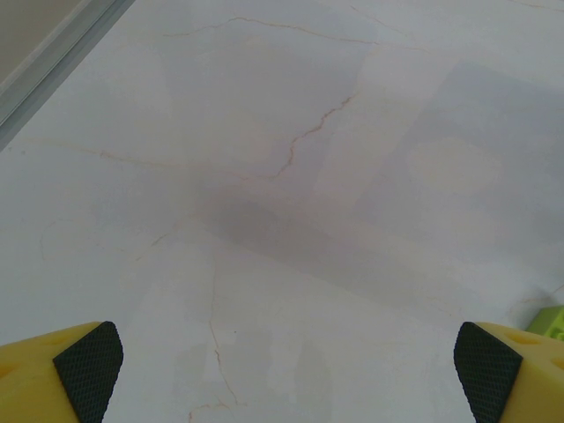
To grasp the lime green block, the jaws have to slide right.
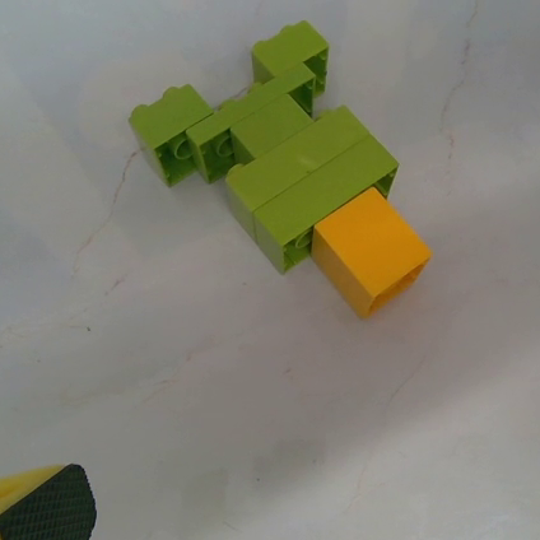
To grasp the long lime brick near [284, 219], the jaws have to slide left.
